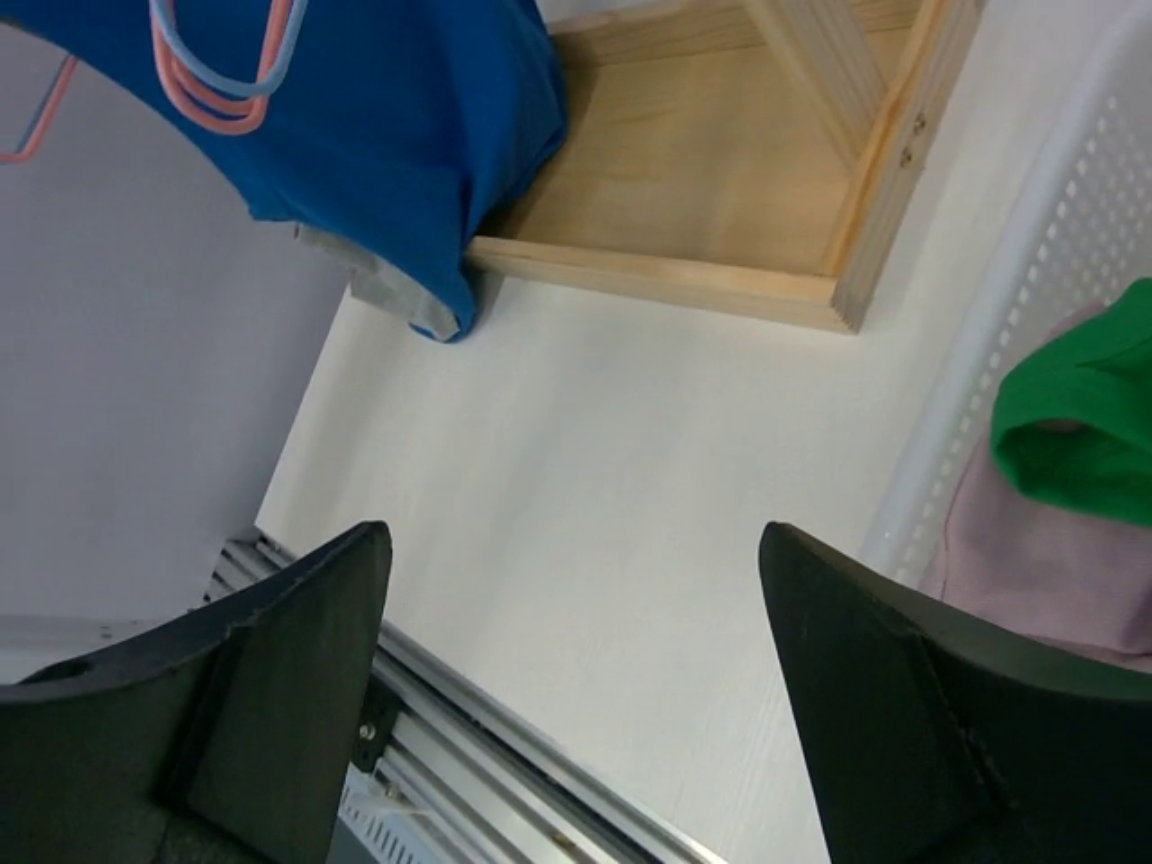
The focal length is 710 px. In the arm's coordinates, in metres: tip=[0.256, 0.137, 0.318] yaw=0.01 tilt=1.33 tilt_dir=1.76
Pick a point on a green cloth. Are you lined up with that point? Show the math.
Green cloth: at (1089, 378)
Where the gripper would land if it went straight down: (920, 651)
Offset right in the picture ≈ 0.103 m
Offset up in the picture ≈ 0.083 m
Picture right, in the arm's axes = (cos(yaw), sin(yaw)) = (cos(0.01), sin(0.01)) = (1.000, 0.010)
Picture up, in the arm's axes = (-sin(yaw), cos(yaw)) = (-0.010, 1.000)
Move = offset right * picture right + offset up * picture up = 0.103 * (1.000, 0.010) + 0.083 * (-0.010, 1.000) = (0.102, 0.084) m
New position = tip + move = (0.256, 0.137) + (0.102, 0.084) = (0.358, 0.221) m
Length of the move = sqrt(0.102^2 + 0.084^2) = 0.132 m
Lined up (within 0.02 m)? 0.132 >= 0.02, so no
